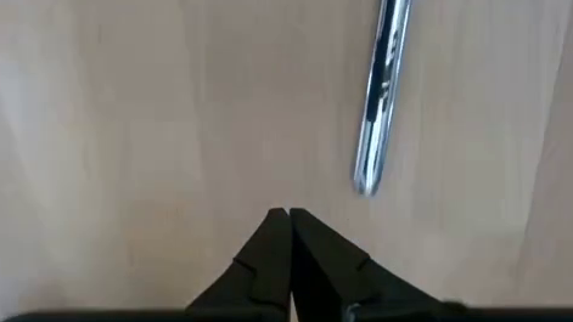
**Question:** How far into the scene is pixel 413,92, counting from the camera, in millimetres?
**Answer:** 159 mm

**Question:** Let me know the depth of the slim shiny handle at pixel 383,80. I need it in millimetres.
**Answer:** 158 mm

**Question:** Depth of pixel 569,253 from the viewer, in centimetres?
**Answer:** 18.1 cm

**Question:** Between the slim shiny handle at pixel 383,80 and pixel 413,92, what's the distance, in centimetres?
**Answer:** 1.2 cm

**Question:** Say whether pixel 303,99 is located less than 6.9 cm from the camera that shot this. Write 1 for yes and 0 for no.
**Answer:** 0

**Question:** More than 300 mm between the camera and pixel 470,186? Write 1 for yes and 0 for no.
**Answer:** 0

